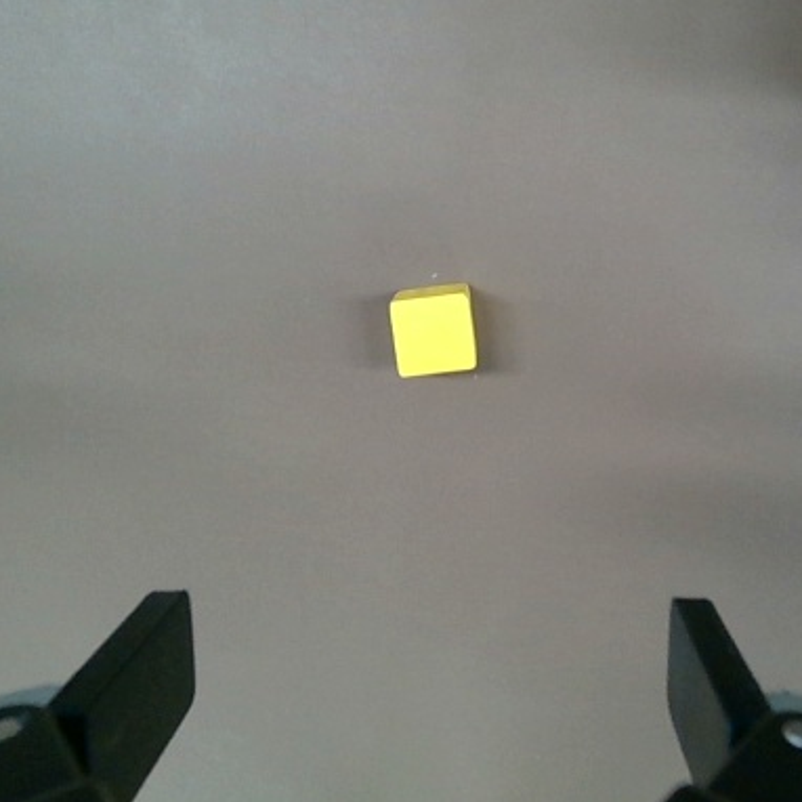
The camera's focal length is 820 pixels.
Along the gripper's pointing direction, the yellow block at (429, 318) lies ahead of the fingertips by 35.1 centimeters.
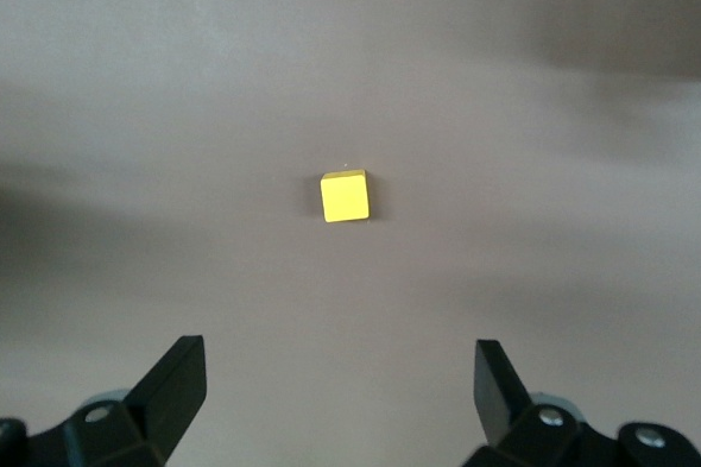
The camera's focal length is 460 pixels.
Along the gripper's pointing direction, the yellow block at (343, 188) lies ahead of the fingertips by 35.4 centimeters.
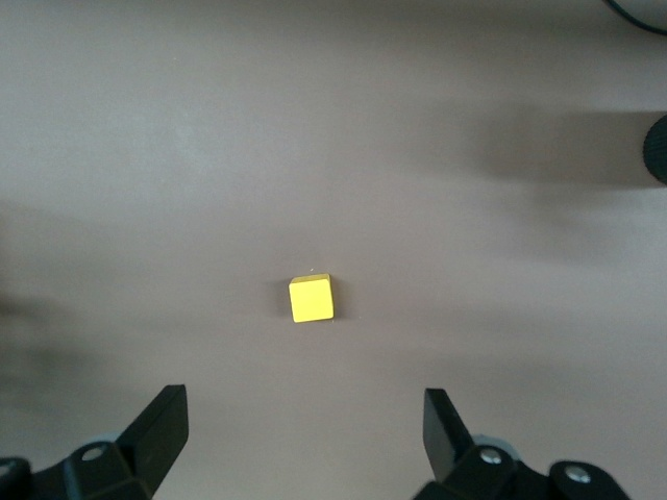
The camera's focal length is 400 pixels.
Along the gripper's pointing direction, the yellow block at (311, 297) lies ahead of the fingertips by 33.3 centimeters.
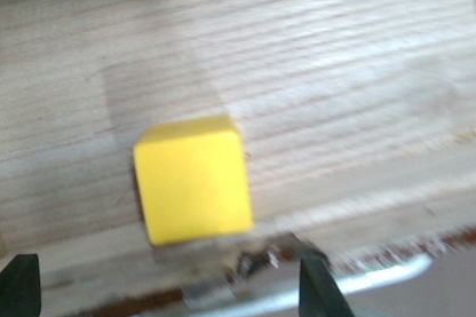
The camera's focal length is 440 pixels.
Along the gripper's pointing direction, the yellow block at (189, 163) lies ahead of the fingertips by 4.3 centimeters.
